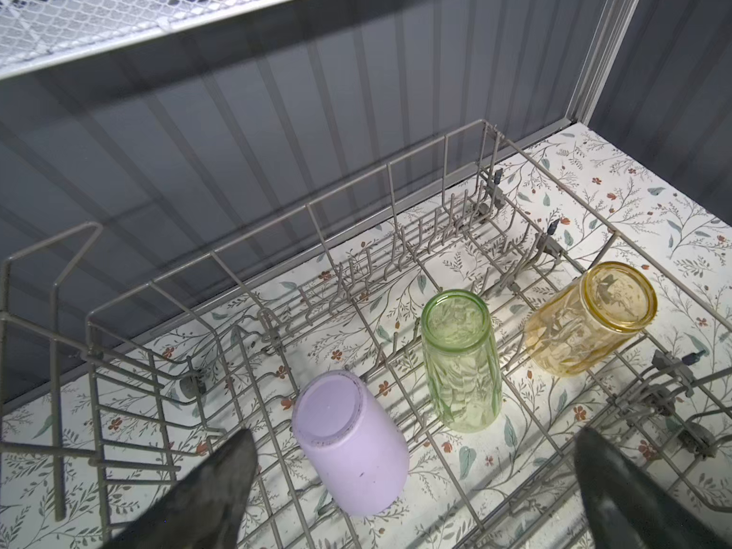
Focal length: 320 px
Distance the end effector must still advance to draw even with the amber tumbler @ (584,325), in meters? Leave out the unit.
0.166
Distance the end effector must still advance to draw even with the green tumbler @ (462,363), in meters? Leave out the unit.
0.138
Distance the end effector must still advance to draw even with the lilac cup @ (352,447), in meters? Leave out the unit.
0.091
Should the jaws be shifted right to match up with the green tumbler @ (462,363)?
Yes
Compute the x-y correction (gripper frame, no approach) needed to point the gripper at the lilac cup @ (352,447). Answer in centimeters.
left by 4.6, then down by 13.3
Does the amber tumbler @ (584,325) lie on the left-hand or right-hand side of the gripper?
right
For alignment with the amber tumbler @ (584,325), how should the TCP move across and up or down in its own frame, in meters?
right by 0.151, then down by 0.085
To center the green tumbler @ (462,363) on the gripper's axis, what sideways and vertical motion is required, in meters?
right by 0.040, then down by 0.100
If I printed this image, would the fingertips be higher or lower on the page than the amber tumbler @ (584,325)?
Lower
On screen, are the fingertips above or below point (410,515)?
Above
